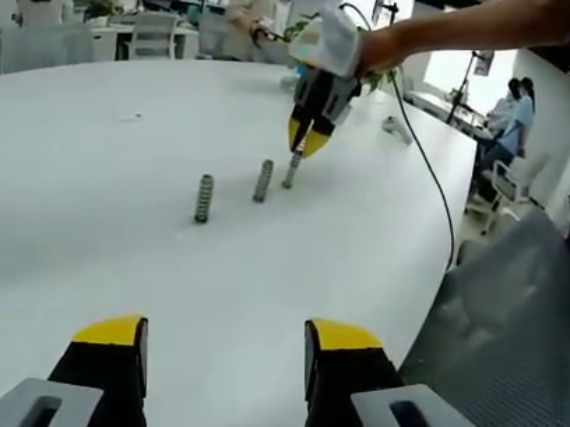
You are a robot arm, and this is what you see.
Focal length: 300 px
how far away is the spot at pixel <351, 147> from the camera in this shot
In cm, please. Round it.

Approx. 69 centimeters.

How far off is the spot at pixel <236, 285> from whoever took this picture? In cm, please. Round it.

Approx. 27 centimeters.

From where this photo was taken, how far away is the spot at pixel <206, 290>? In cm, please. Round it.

Approx. 25 centimeters.

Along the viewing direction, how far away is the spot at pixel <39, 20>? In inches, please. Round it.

Approx. 49 inches.

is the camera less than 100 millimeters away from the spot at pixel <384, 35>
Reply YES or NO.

NO.

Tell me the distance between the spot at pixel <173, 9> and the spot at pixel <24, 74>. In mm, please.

Approx. 4826 millimeters.

